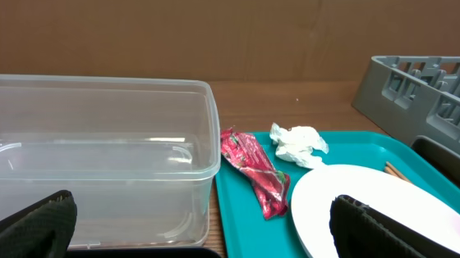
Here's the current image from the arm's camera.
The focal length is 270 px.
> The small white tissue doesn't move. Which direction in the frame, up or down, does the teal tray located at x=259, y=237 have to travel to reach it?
up
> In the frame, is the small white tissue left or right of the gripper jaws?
right
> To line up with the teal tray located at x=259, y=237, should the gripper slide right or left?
right
